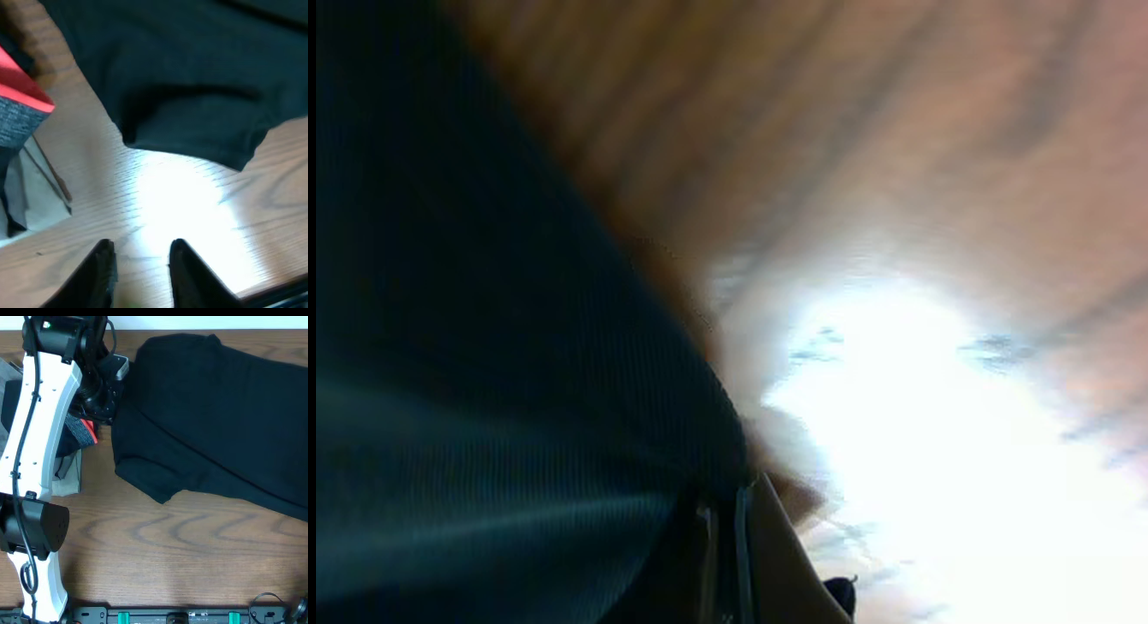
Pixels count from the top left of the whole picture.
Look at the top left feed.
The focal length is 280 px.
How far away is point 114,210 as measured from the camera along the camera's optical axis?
33.6 cm

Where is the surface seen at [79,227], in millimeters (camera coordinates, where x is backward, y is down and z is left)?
(-336, 90, 92)

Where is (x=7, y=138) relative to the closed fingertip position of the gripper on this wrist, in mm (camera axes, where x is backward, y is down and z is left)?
(-116, -46, 109)

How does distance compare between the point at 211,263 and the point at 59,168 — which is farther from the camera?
the point at 211,263

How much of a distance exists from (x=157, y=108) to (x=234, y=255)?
24.0 cm

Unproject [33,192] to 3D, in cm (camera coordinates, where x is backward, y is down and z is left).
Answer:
(-28.2, 3.9, 12.4)

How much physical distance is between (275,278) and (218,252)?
4.37 inches

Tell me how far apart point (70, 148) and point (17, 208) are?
8.0 cm

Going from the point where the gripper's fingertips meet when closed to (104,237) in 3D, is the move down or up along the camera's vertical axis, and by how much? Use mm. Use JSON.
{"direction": "down", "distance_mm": 71}

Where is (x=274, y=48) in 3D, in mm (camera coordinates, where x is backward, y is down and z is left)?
(-292, -110, -125)

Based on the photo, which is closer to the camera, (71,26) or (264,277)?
(71,26)

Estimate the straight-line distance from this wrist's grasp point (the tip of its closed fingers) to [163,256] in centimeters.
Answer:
29.7

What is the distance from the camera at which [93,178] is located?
1.036 ft

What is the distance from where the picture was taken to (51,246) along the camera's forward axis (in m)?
0.34

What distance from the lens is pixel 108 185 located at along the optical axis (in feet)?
1.06

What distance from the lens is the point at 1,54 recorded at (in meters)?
0.20

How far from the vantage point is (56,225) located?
1.084ft

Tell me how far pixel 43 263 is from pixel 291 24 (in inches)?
15.59

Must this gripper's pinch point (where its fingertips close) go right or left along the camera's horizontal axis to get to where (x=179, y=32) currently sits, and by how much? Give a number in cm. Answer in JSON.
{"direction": "right", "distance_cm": 2.9}

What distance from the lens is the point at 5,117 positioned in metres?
0.20

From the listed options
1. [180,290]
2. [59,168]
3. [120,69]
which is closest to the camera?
[180,290]

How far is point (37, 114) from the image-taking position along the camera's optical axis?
0.22m

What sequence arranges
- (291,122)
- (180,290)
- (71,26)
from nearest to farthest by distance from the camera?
(180,290), (71,26), (291,122)

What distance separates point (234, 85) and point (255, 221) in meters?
0.19

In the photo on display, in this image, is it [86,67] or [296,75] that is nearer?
[86,67]

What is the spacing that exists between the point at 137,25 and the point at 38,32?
9.3 centimetres

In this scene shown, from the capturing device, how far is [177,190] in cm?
34.0
